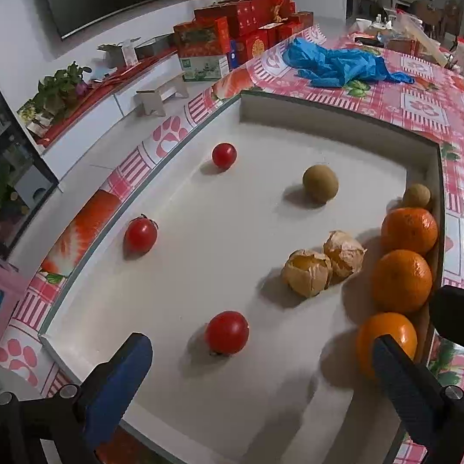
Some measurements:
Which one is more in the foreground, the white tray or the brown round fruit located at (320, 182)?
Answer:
The white tray
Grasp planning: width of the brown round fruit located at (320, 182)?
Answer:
Approx. 28 millimetres
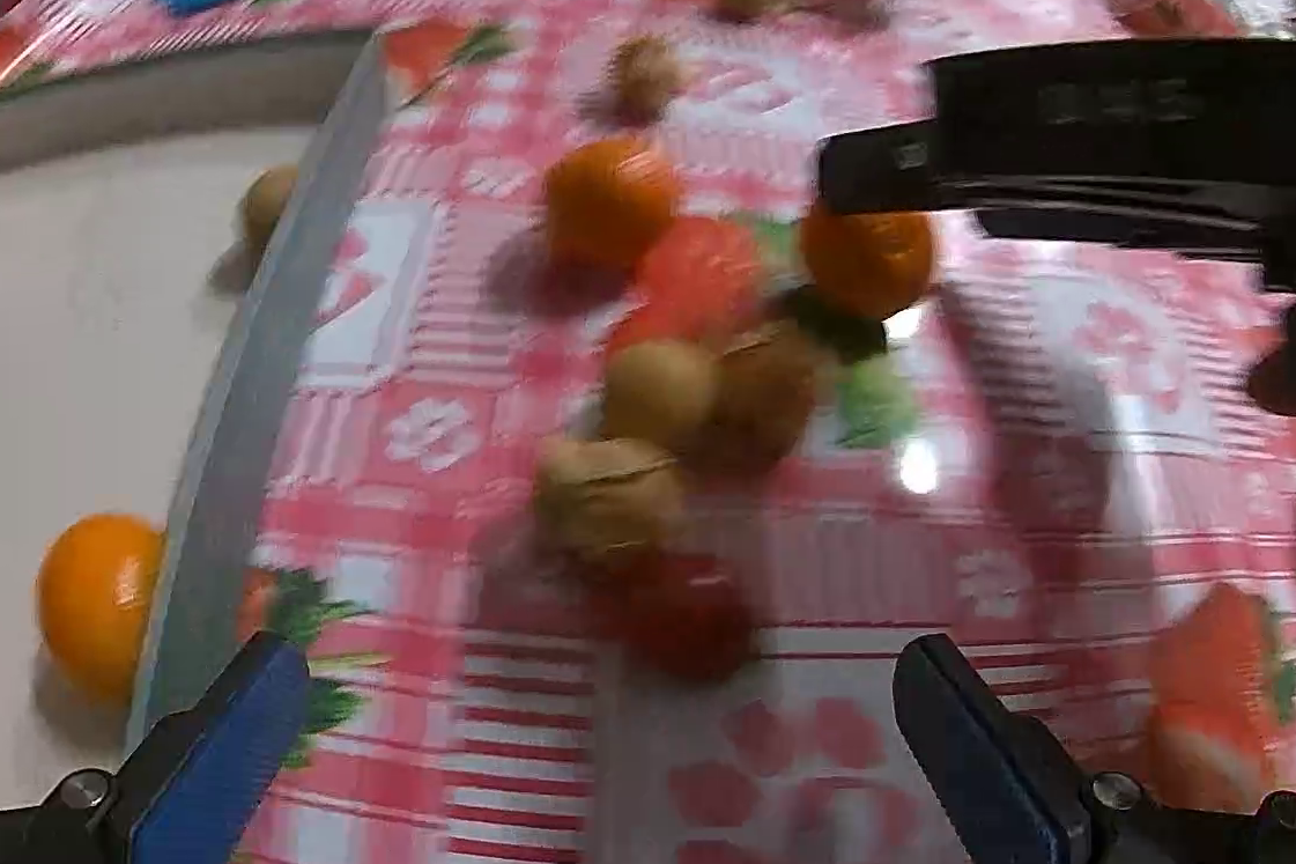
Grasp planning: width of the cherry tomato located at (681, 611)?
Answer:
Approx. 21 millimetres
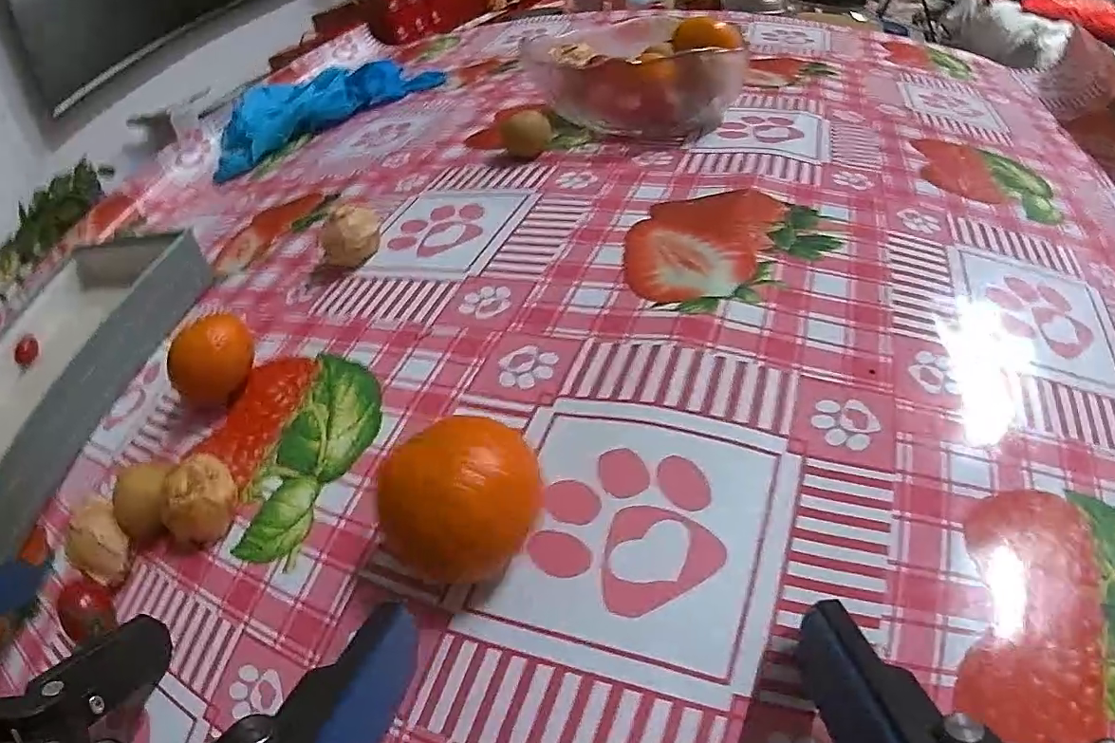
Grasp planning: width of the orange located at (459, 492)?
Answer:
Approx. 36 millimetres
